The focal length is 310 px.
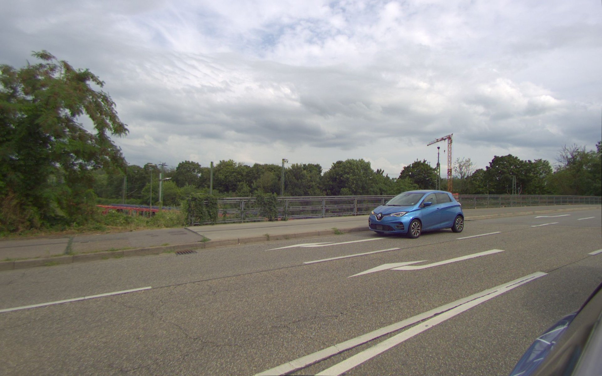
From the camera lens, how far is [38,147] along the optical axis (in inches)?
391

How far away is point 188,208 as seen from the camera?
1201 cm

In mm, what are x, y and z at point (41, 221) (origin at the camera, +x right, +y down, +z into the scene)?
(-8653, 1211, 10557)

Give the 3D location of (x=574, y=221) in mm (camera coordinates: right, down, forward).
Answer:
(12955, 1663, 14506)

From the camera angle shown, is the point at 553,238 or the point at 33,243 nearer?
the point at 33,243

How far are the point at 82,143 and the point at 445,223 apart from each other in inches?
495

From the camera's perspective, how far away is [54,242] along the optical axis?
837 cm

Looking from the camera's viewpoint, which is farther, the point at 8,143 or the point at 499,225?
the point at 499,225

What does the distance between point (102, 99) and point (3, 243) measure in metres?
4.60

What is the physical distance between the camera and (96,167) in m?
11.1

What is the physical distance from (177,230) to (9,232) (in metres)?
4.84

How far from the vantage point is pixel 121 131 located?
33.5ft

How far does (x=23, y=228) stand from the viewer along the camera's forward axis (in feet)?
31.9

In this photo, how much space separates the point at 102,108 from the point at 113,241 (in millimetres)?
3874

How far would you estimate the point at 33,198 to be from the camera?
397 inches

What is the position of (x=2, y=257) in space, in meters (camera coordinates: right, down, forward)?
(-6.36, 1.52, 6.72)

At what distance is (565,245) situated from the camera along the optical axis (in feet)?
27.2

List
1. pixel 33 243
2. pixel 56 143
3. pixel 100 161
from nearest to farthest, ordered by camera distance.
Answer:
pixel 33 243 < pixel 56 143 < pixel 100 161

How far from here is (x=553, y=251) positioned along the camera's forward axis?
7337 mm

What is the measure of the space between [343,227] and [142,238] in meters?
6.71

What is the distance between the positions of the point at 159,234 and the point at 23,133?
482 centimetres

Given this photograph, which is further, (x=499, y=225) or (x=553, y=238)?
(x=499, y=225)

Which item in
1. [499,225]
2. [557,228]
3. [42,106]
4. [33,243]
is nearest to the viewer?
[33,243]
